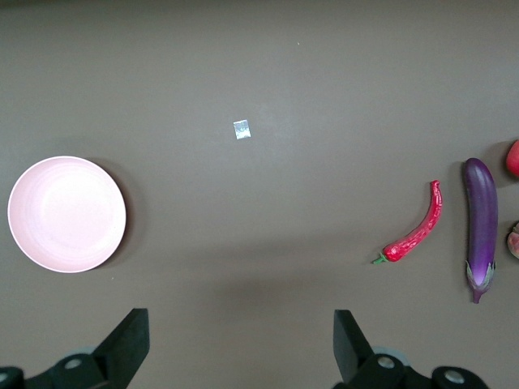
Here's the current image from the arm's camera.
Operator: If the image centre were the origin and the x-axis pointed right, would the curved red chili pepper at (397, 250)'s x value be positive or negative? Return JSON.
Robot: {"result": "positive"}
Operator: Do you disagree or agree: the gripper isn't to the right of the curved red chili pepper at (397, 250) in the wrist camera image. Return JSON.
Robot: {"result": "agree"}
